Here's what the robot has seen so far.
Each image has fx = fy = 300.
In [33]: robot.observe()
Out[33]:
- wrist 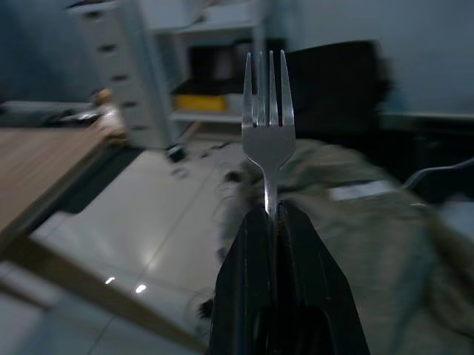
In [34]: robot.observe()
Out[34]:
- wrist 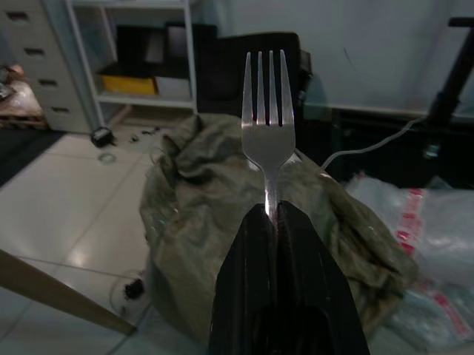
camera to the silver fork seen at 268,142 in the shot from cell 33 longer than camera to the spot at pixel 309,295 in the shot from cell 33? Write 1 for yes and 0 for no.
1
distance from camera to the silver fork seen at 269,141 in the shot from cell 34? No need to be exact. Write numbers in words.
twelve centimetres
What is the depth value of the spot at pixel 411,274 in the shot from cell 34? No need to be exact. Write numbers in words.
fifty-four centimetres
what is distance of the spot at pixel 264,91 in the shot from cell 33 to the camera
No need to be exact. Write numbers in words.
fourteen centimetres
